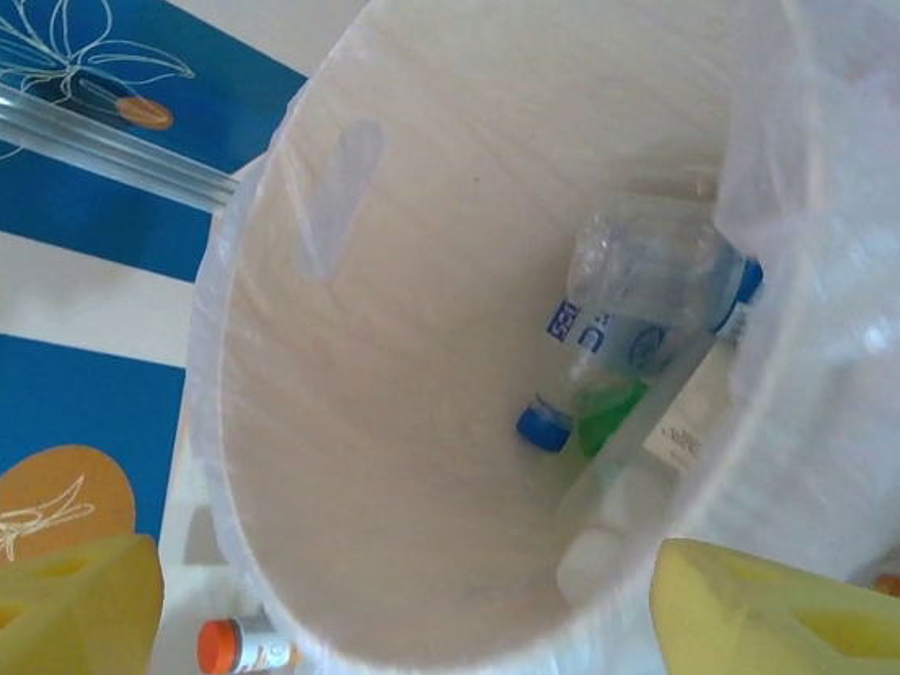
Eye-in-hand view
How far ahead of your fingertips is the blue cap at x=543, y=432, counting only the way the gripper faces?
Approx. 27.0cm.
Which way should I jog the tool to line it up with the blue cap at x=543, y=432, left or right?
The blue cap at x=543, y=432? right.
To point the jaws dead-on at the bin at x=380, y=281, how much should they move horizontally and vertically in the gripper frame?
To center the bin at x=380, y=281 on the tool axis, the gripper moves 1.3cm to the left and 5.8cm down.
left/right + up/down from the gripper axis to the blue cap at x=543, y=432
The gripper should go 8.9cm to the right and 16.5cm down.
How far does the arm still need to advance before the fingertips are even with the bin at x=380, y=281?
Around 26.1cm to go.
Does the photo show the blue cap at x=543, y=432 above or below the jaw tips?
The blue cap at x=543, y=432 appears above the jaw tips in the photo.
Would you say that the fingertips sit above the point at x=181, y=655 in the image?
Yes.
